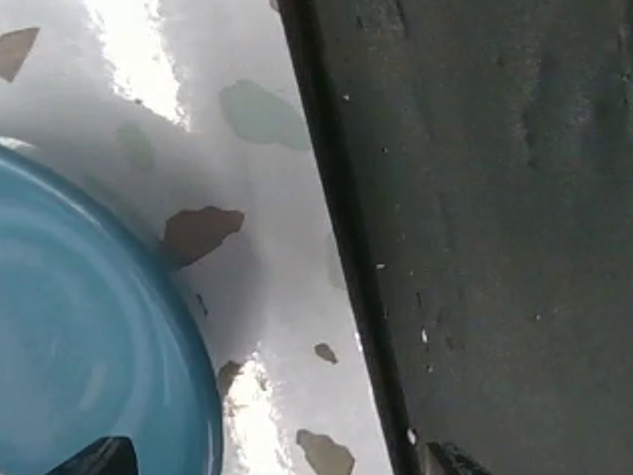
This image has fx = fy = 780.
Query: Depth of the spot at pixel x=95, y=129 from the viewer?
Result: 6.9 inches
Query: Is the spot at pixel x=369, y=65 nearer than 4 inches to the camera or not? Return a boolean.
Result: false
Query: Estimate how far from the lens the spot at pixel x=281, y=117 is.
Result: 6.9 inches
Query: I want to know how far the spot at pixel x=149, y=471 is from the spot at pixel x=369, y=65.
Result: 4.0 inches
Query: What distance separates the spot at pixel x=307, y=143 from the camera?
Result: 6.9 inches
